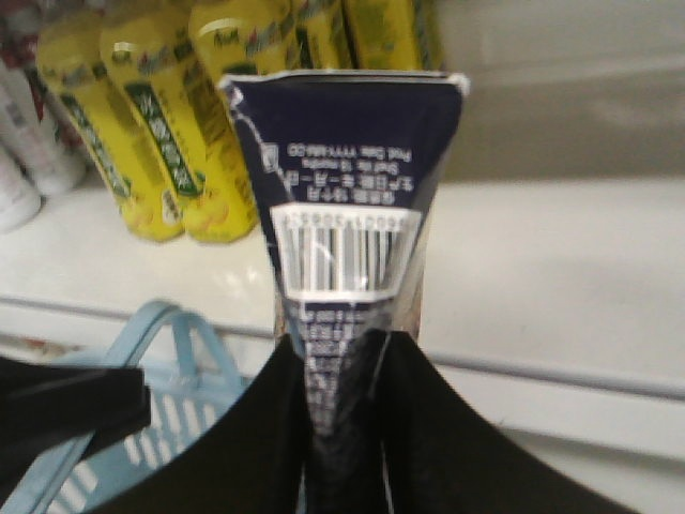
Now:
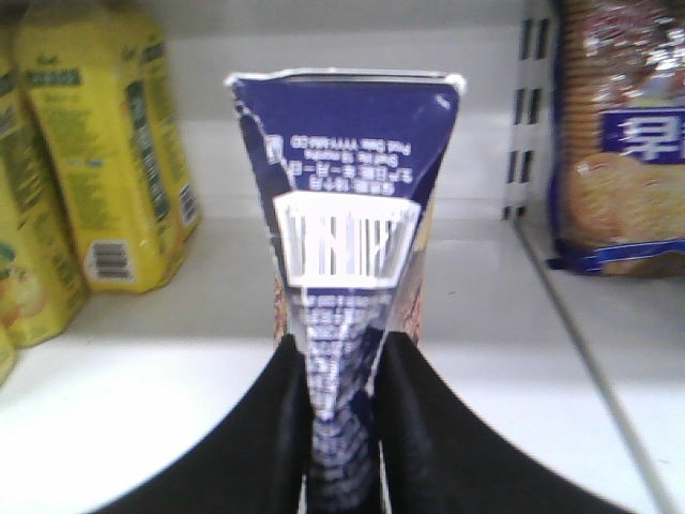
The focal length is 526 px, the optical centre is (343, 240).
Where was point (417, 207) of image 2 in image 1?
moved
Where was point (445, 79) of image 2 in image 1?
moved
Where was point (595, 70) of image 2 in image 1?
out of view
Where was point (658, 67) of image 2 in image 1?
out of view
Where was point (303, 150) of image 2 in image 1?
moved
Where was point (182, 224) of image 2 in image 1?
hidden
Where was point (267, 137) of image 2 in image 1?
moved
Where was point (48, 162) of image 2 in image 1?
[353, 49]
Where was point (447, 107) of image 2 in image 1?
moved
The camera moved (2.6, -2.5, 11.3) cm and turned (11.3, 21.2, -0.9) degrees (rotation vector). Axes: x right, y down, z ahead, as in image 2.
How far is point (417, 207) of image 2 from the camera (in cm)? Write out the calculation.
Same point in image 1: it moved, so can't triangulate
Depth by eye ≈ 10.3 cm
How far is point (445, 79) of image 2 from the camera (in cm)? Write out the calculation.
Same point in image 1: it moved, so can't triangulate
Depth by eye ≈ 10.5 cm
